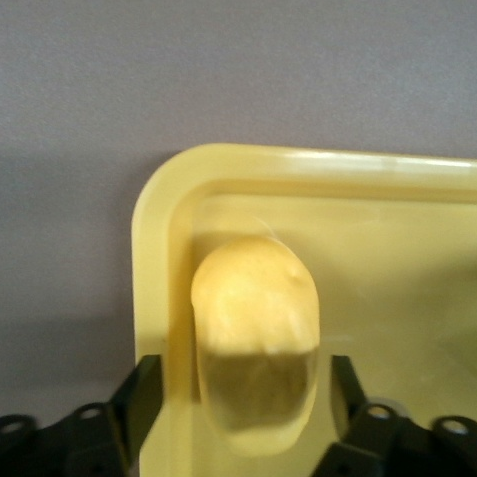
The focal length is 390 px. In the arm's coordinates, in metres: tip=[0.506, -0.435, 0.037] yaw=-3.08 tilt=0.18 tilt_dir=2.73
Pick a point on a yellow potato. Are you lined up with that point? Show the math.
Yellow potato: pixel (256, 338)
Spot straight below the gripper: (246, 388)
Gap right in the picture ≈ 0.003 m
Gap up in the picture ≈ 0.028 m
Picture right, in the arm's axes = (cos(yaw), sin(yaw)) = (cos(-3.08), sin(-3.08)) = (-0.998, -0.062)
Picture up, in the arm's axes = (-sin(yaw), cos(yaw)) = (0.062, -0.998)
Move = gap right · picture right + gap up · picture up = 0.003 · (-0.998, -0.062) + 0.028 · (0.062, -0.998) = (-0.001, -0.028) m
Target = tip + move = (0.506, -0.435) + (-0.001, -0.028) = (0.505, -0.463) m
Length of the move = √((-0.001)² + (-0.028)²) = 0.028 m
Lined up (within 0.02 m)? 0.028 ≥ 0.02, so no
